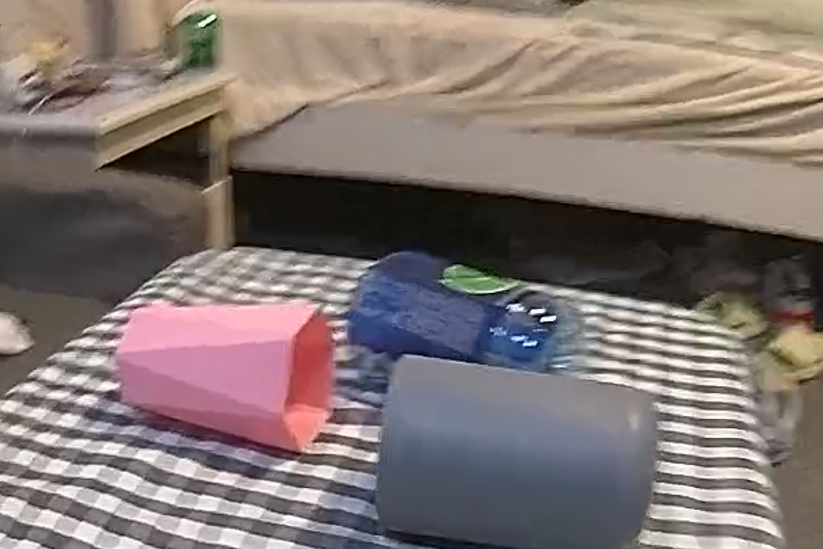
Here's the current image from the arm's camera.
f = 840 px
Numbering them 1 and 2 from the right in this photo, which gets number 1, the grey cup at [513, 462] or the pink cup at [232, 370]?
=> the grey cup
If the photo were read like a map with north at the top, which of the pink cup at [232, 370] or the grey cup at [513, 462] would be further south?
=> the grey cup
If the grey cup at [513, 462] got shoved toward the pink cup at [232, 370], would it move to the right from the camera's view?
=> no
